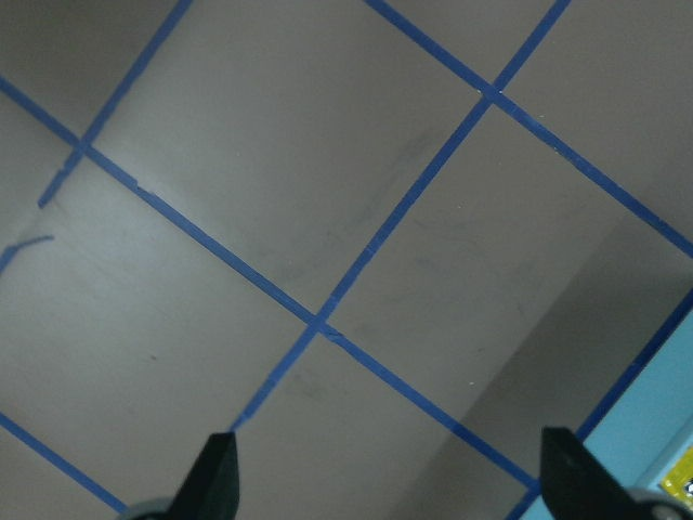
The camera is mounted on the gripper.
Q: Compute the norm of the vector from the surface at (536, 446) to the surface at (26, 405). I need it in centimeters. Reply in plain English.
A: It comes to 45.0 centimeters.
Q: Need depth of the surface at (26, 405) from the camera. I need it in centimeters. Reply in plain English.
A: Approximately 44.1 centimeters.
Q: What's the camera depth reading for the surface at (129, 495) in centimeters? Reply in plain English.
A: Estimated at 44.5 centimeters.
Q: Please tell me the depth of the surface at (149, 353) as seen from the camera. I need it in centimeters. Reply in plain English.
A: 43.5 centimeters or so.
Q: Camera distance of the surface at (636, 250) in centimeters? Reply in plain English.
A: Somewhere near 41.8 centimeters.
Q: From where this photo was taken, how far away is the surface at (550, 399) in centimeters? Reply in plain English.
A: About 42.9 centimeters.
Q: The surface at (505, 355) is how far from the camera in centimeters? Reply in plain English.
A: Roughly 42.8 centimeters from the viewpoint.
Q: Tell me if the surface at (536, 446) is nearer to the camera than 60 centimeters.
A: Yes
